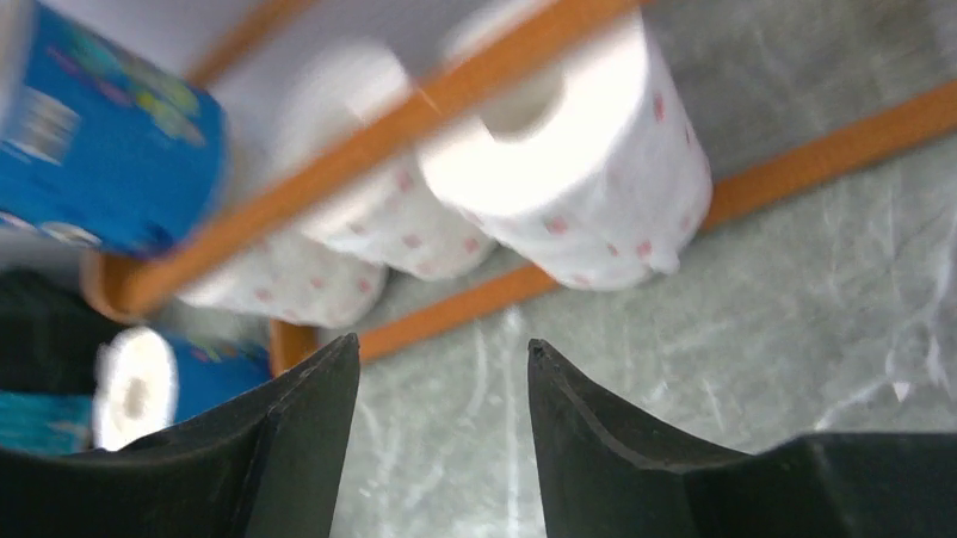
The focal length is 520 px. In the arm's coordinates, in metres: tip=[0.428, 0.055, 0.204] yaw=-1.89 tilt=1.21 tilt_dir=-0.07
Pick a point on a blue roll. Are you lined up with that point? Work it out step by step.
Blue roll: pixel (87, 154)
Going straight down, the gripper lands at: (634, 386)
Offset right in the image ≈ -0.175 m
Offset up in the image ≈ 0.099 m
Image right, in the arm's axes = (cos(yaw), sin(yaw)) = (cos(-1.89), sin(-1.89)) = (-0.314, -0.949)
Image up, in the arm's axes = (-sin(yaw), cos(yaw)) = (0.949, -0.314)
Move = offset right * image right + offset up * image up = -0.175 * (-0.314, -0.949) + 0.099 * (0.949, -0.314) = (0.149, 0.135) m
Target = tip + move = (0.428, 0.055) + (0.149, 0.135) = (0.577, 0.190) m
Length of the move = sqrt(0.149^2 + 0.135^2) = 0.201 m
Lined up (within 0.02 m)? 0.201 >= 0.02, so no
